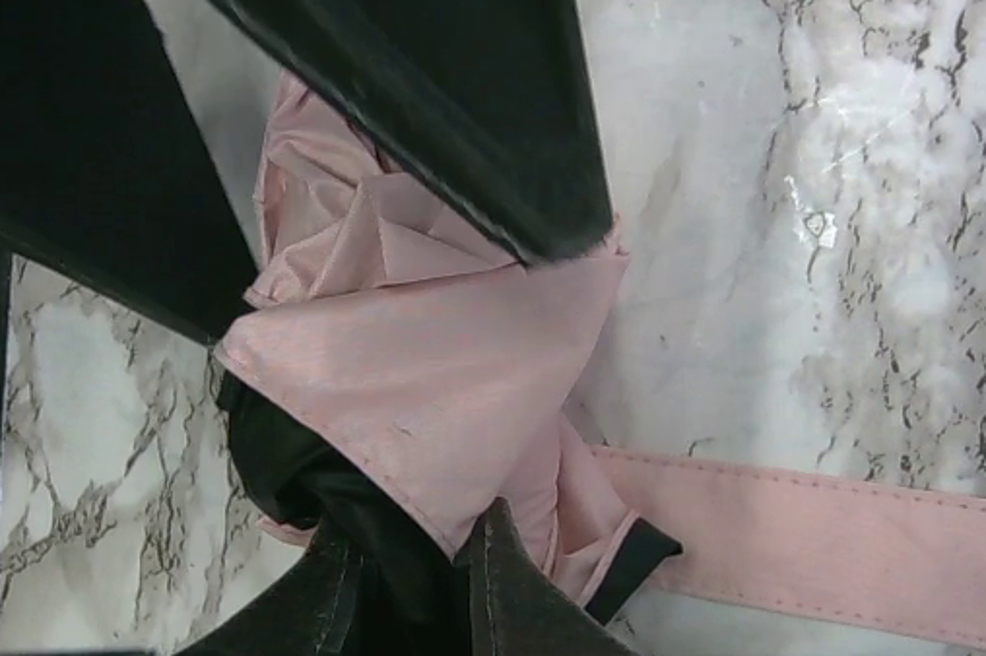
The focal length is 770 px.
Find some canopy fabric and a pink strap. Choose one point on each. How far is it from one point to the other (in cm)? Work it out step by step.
Canopy fabric: at (420, 361), depth ≈ 11.1 cm
Pink strap: at (845, 538), depth ≈ 15.5 cm
Difference in the image plane ≈ 9.1 cm
Depth difference = 15.5 - 11.1 = 4.4 cm
Total distance = sqrt(difference in the image plane^2 + depth difference^2) = sqrt(9.1^2 + 4.4^2) = 10.1 cm
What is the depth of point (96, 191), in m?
0.144
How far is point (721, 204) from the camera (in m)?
0.160
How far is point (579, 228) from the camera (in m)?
0.087
